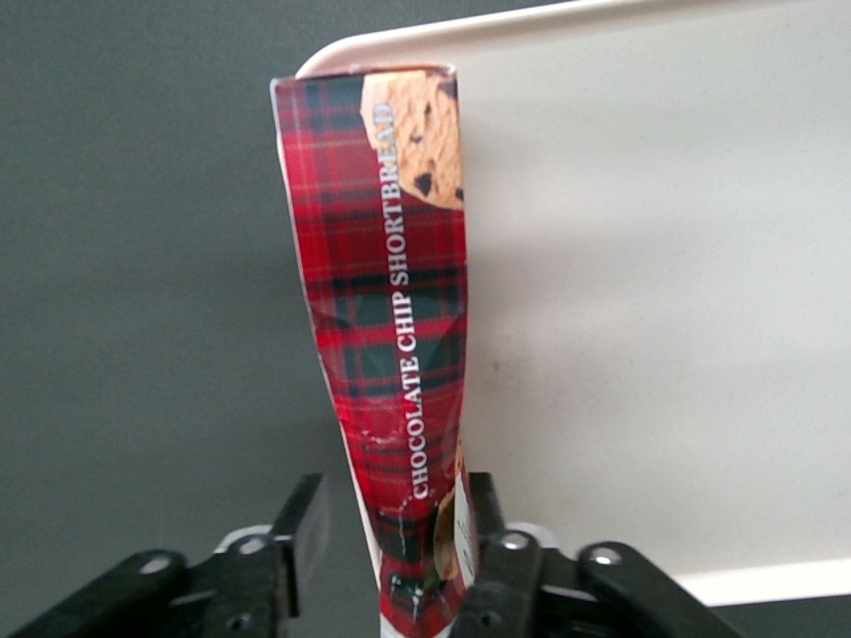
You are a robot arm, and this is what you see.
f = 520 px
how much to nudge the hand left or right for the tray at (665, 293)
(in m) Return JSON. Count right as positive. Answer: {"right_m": 0.098}
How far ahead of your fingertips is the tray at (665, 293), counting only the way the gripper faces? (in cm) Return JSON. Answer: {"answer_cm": 3.3}
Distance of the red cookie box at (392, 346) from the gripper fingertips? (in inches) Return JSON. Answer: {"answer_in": 2.4}
